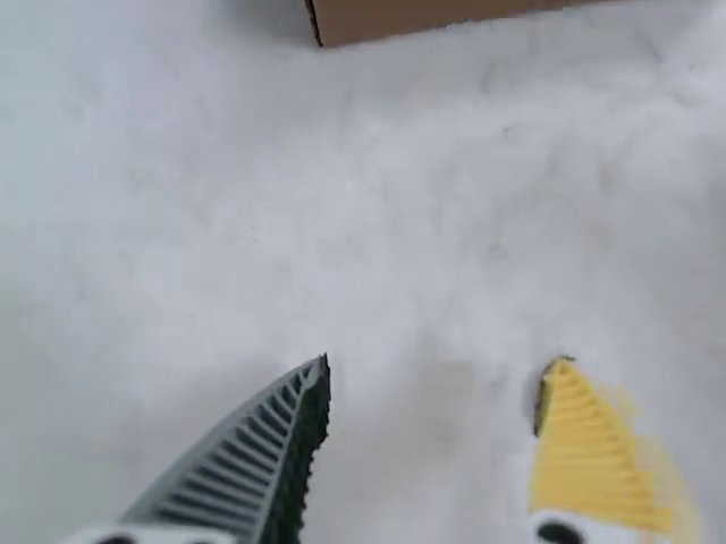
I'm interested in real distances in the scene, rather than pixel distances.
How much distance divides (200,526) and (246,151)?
12.6 cm

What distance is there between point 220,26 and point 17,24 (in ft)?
0.273

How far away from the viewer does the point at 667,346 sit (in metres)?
0.147

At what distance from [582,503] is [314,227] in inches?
4.37

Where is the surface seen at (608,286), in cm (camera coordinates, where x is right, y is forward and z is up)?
(7.3, 15.3, -0.4)

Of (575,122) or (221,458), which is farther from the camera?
(575,122)

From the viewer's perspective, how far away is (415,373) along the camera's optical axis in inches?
5.86

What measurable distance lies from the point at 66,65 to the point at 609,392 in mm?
217

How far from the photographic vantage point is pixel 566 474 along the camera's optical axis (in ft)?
0.284

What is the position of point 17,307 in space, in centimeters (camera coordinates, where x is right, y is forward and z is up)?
(-11.0, 16.3, -1.1)

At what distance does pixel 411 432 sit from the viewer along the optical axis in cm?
14.4

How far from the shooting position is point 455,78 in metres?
0.179

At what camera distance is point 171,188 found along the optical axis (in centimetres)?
17.3

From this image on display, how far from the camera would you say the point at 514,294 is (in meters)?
0.154

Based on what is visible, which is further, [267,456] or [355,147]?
[355,147]

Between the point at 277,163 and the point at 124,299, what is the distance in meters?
0.066

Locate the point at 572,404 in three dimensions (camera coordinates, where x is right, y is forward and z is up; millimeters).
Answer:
(42, 103, -26)

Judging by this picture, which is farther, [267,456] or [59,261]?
[59,261]

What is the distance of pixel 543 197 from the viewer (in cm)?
16.3

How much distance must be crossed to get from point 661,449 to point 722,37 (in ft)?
0.470

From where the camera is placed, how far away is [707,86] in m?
0.172
